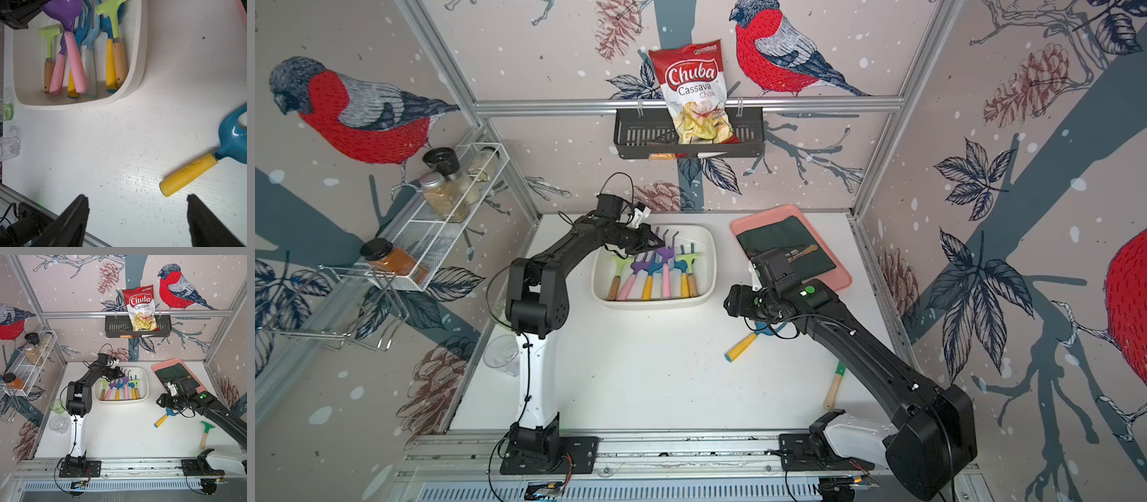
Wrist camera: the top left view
If you want to line up with the blue fork at x=245, y=145, is it a left or a right move?
Answer: right
how far do the fingers have to go forward to get to the blue fork at x=245, y=145
Answer: about 10.2 centimeters
